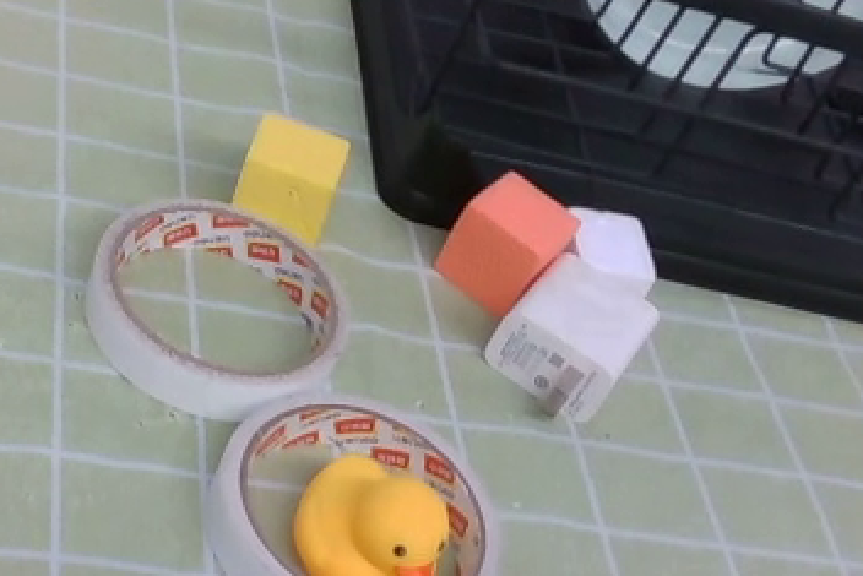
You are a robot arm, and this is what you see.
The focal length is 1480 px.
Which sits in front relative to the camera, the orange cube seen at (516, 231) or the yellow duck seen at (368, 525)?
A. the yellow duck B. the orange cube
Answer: A. the yellow duck
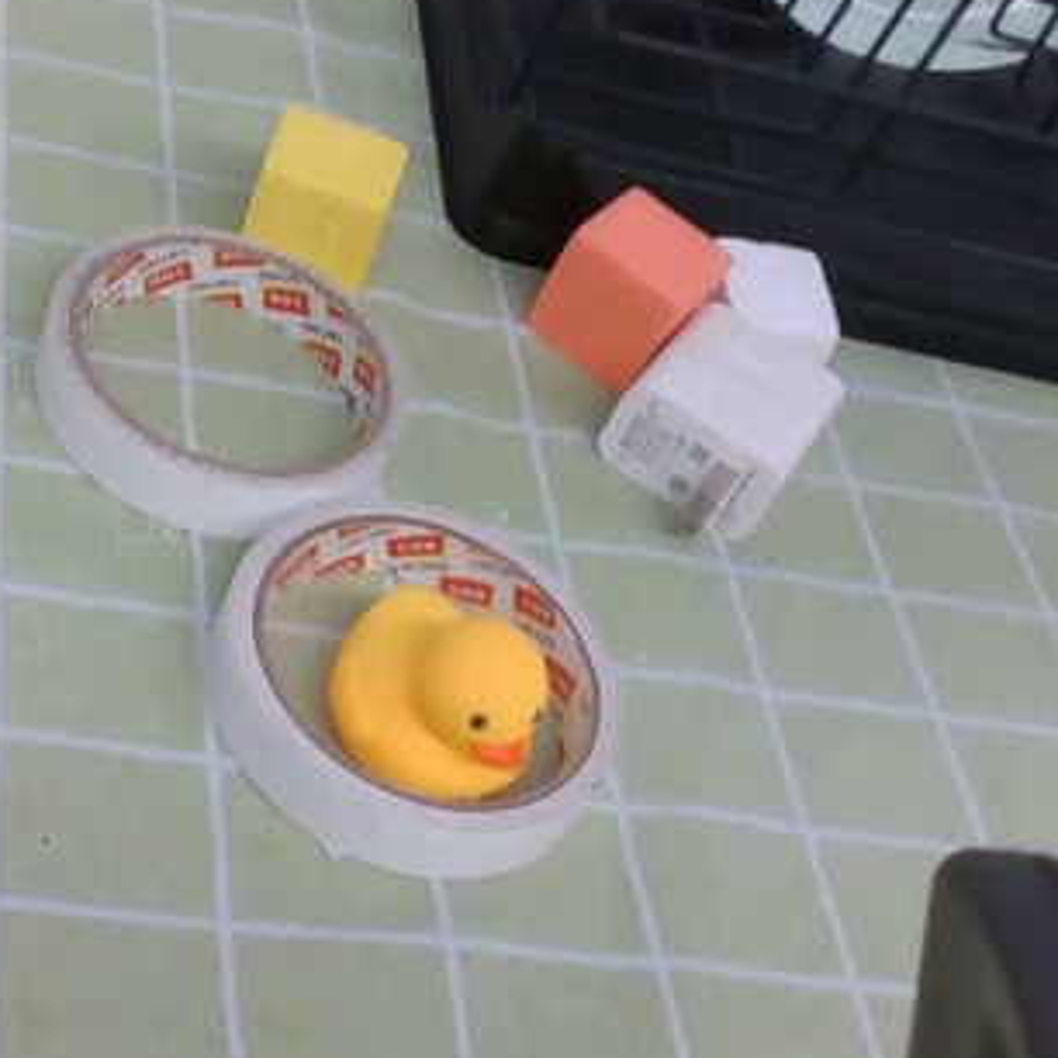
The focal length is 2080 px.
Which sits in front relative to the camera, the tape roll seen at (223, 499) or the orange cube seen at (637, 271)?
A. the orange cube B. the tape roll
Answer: B. the tape roll
